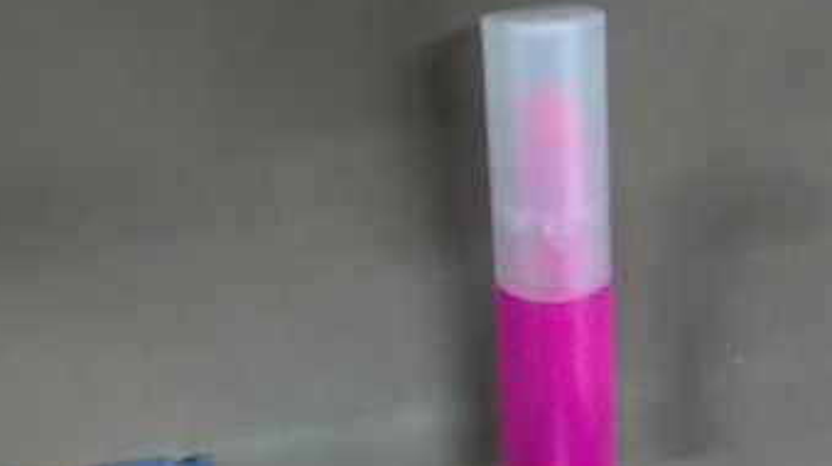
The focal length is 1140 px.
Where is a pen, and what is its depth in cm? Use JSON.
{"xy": [543, 50], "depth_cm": 14.5}
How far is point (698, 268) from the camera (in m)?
0.164
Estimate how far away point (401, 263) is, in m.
0.162
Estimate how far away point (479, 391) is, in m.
0.167
